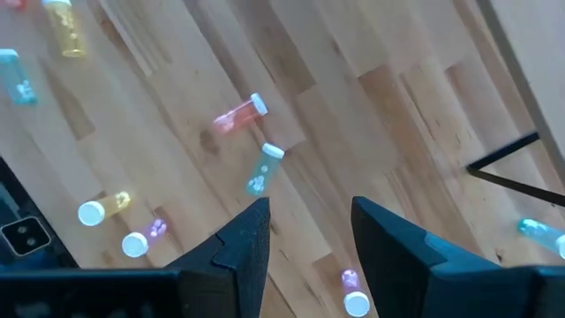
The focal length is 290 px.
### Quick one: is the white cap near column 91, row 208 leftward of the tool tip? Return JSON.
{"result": true}

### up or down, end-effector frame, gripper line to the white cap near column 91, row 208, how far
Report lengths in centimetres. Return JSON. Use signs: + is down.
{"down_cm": 10.5}

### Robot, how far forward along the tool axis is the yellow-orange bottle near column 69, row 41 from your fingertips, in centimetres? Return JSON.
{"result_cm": 28.0}

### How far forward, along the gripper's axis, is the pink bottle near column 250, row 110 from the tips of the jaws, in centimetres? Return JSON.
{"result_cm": 25.3}

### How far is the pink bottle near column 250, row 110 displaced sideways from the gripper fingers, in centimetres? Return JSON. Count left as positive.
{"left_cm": 5.8}

